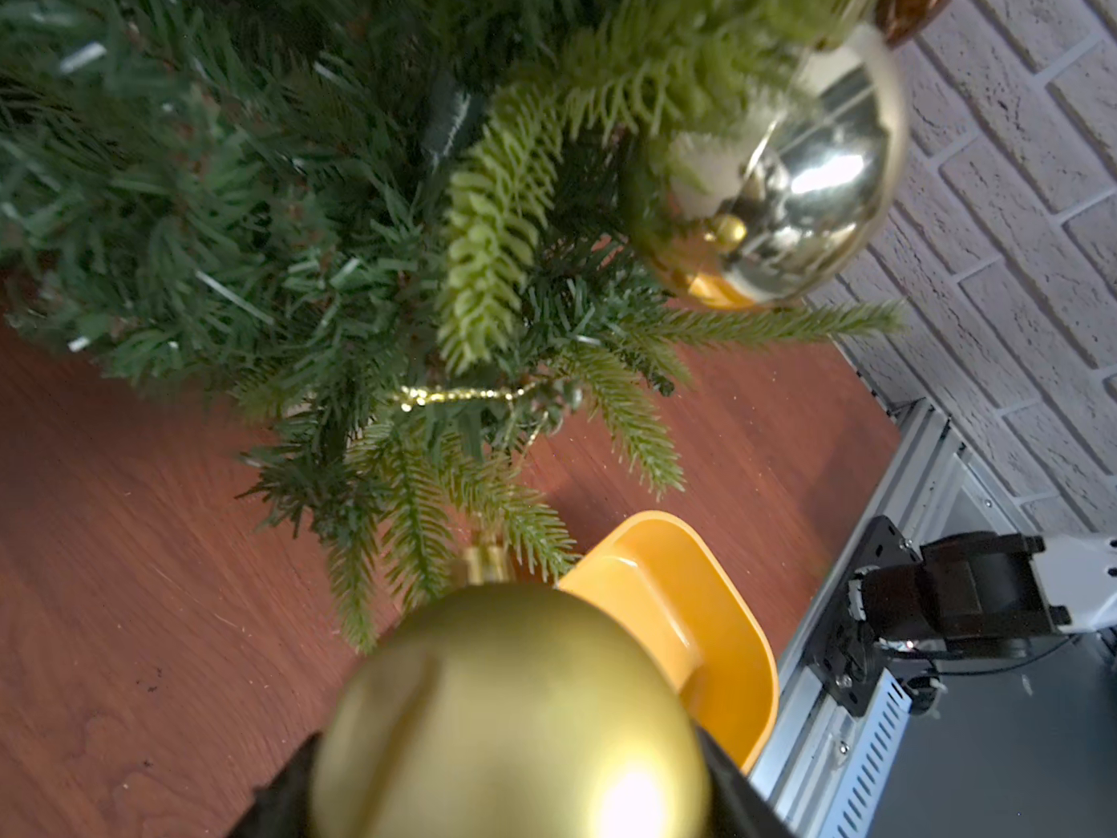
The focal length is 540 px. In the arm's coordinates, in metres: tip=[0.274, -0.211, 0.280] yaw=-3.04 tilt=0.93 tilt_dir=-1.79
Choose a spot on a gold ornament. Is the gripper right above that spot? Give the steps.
Gold ornament: pixel (775, 201)
Going straight down, the gripper lands at: (511, 745)
Error right in the image ≈ 0.037 m
Error up in the image ≈ 0.089 m
Image right, in the arm's axes = (cos(yaw), sin(yaw)) = (cos(-3.04), sin(-3.04)) = (-0.995, -0.101)
Image up, in the arm's axes = (-sin(yaw), cos(yaw)) = (0.101, -0.995)
Move = error right × image right + error up × image up = 0.037 × (-0.995, -0.101) + 0.089 × (0.101, -0.995) = (-0.028, -0.092) m
Target = tip + move = (0.274, -0.211) + (-0.028, -0.092) = (0.246, -0.303) m
Distance to move = √((-0.028)² + (-0.092)²) = 0.096 m
Lined up (within 0.02 m)? 0.096 ≥ 0.02, so no
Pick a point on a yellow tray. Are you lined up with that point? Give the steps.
Yellow tray: pixel (653, 576)
Going straight down, the gripper lands at: (511, 745)
Error right in the image ≈ 0.231 m
Error up in the image ≈ 0.081 m
Image right, in the arm's axes = (cos(yaw), sin(yaw)) = (cos(-3.04), sin(-3.04)) = (-0.995, -0.101)
Image up, in the arm's axes = (-sin(yaw), cos(yaw)) = (0.101, -0.995)
Move = error right × image right + error up × image up = 0.231 × (-0.995, -0.101) + 0.081 × (0.101, -0.995) = (-0.222, -0.104) m
Target = tip + move = (0.274, -0.211) + (-0.222, -0.104) = (0.052, -0.315) m
Distance to move = √((-0.222)² + (-0.104)²) = 0.245 m
Lined up (within 0.02 m)? 0.245 ≥ 0.02, so no
